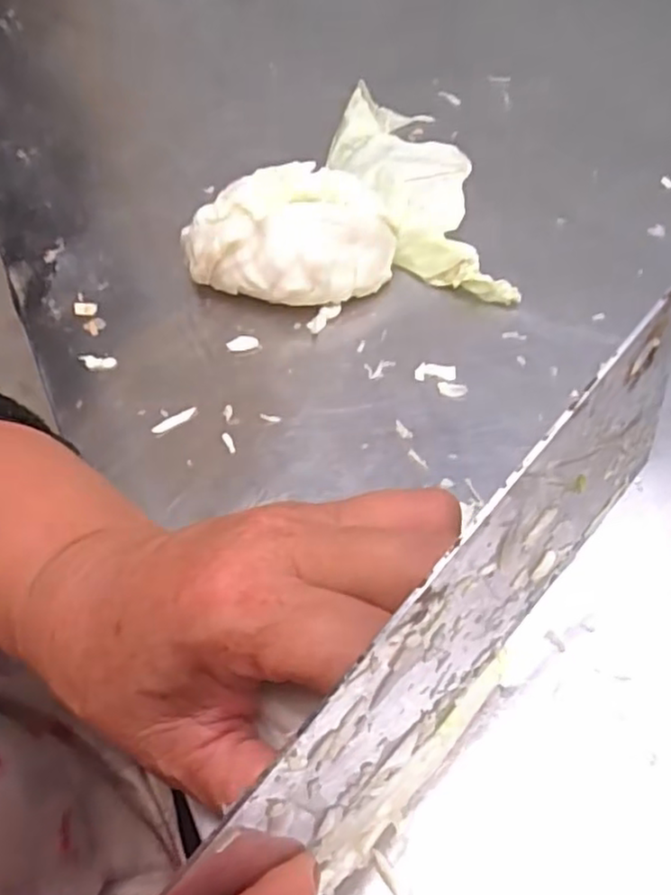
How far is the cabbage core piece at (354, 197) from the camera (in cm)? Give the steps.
Endpoints: (195, 283), (509, 283)
Real span ~ 15.0 cm
Span in the image = 509 - 195 = 314 px
Focal length ~ 680 px
Depth = focal length * real span / span in the image = 680 * 15.0 / 314 = 32.5 cm
